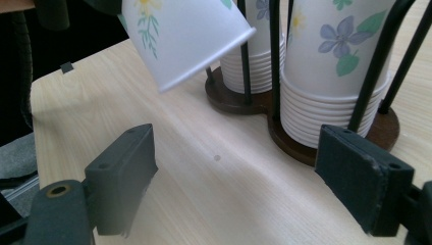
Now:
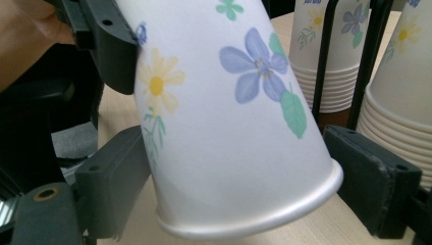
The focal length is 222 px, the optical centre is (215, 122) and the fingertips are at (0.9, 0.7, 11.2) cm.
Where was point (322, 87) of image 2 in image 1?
[249, 70]
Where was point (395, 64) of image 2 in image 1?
[295, 48]
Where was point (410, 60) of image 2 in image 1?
[303, 44]
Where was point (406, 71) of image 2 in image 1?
[302, 54]
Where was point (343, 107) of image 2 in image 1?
[267, 88]
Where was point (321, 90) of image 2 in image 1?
[248, 73]
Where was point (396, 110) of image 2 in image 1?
[303, 89]
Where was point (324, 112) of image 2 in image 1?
[254, 93]
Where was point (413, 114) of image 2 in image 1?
[315, 90]
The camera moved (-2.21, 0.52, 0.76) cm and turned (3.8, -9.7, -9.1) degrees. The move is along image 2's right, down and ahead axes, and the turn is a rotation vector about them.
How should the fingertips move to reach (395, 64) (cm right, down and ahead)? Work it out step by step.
In image 1: (295, 48)
Lens distortion: small
With the camera's turn undone = (295, 48) rotated by (-3.8, 9.7, 9.1) degrees = (349, 76)
Disparity in x = 349 - 395 = -46 px
Pixels from centre = 349 - 215 = 134 px
Depth = (focal length * move right - pixels from centre * move ahead) / disparity = (222 * (-2.21) - 134 * 0.76) / (-46) = (-490.62 - 101.84) / (-46) = -592.46 / (-46) = 12.9 cm
Right of the camera = (x - centre x) * depth / focal length = (395 - 215) * 12.9 / 222 = 10.5 cm
Down from the camera = (y - centre y) * depth / focal length = (64 - 122) * 12.9 / 222 = -3.4 cm
Offset = (right, down, depth) - fingertips = (10.5, -3.4, 12.9) - (0.9, 0.7, 11.2) = (9.6, -4.1, 1.7) cm
Between the fingers? no
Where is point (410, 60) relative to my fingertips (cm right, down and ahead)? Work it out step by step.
In image 1: (303, 44)
Lens distortion: small
With the camera's turn undone = (303, 44) rotated by (-3.8, 9.7, 9.1) degrees = (359, 73)
Disparity in x = 359 - 410 = -51 px
Pixels from centre = 359 - 215 = 144 px
Depth = (focal length * move right - pixels from centre * move ahead) / disparity = (222 * (-2.21) - 144 * 0.76) / (-51) = (-490.62 - 109.44) / (-51) = -600.06 / (-51) = 11.8 cm
Right of the camera = (x - centre x) * depth / focal length = (410 - 215) * 11.8 / 222 = 10.4 cm
Down from the camera = (y - centre y) * depth / focal length = (60 - 122) * 11.8 / 222 = -3.3 cm
Offset = (right, down, depth) - fingertips = (10.4, -3.3, 11.8) - (0.9, 0.7, 11.2) = (9.5, -4.0, 0.6) cm
Between the fingers? no
